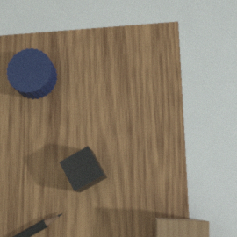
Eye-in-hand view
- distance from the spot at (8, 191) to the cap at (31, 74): 14 cm.
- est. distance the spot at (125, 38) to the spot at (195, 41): 8 cm.
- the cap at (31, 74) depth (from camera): 40 cm.
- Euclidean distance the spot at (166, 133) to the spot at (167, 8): 15 cm.
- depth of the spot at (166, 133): 40 cm.
